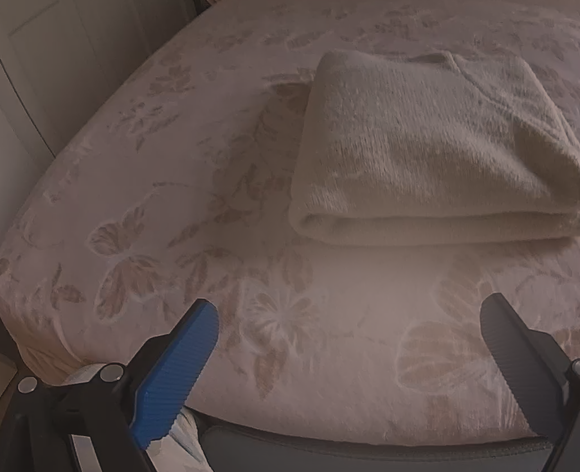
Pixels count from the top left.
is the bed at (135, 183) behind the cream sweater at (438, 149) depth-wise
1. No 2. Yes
2. Yes
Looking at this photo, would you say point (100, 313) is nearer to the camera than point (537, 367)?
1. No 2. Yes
1. No
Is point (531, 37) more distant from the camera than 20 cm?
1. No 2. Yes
2. Yes
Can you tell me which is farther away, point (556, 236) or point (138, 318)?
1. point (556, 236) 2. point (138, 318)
2. point (138, 318)
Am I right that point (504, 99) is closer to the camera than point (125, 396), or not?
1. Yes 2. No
2. No
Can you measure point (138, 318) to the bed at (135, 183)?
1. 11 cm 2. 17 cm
2. 17 cm
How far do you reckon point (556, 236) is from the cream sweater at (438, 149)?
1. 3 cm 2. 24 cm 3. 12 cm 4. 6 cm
3. 12 cm
